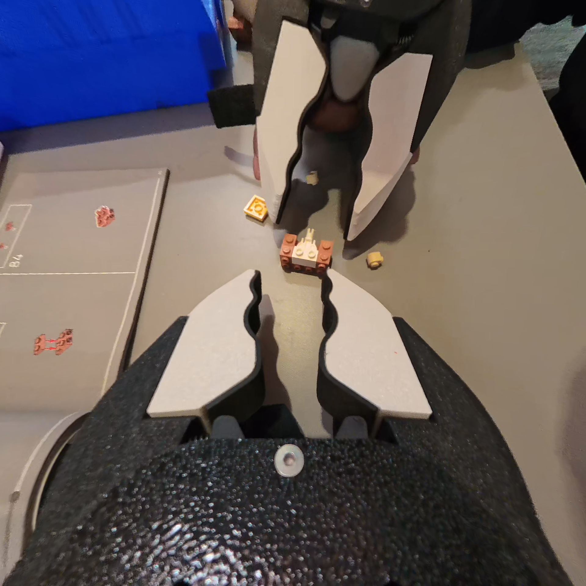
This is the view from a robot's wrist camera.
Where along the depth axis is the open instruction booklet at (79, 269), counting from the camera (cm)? The camera is 17.3 centimetres from the open instruction booklet at (79, 269).
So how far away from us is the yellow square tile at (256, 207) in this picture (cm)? Around 18.5 centimetres.
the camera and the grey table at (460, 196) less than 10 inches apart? Yes
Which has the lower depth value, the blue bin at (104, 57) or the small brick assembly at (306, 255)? The nearer one is the small brick assembly.
